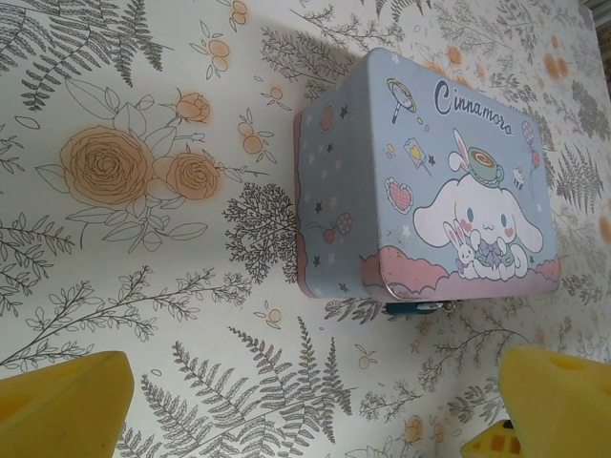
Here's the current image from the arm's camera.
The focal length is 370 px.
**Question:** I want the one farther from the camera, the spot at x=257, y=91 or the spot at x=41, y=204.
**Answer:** That would be the spot at x=257, y=91.

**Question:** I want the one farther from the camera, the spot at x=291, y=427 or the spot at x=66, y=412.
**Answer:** That would be the spot at x=291, y=427.

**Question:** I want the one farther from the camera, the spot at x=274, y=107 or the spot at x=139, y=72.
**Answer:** That would be the spot at x=274, y=107.

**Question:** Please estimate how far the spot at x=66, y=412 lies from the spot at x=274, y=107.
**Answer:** I'd say 8.0 inches.

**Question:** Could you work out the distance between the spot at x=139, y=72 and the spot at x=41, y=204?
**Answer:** Estimated: 3.3 inches.

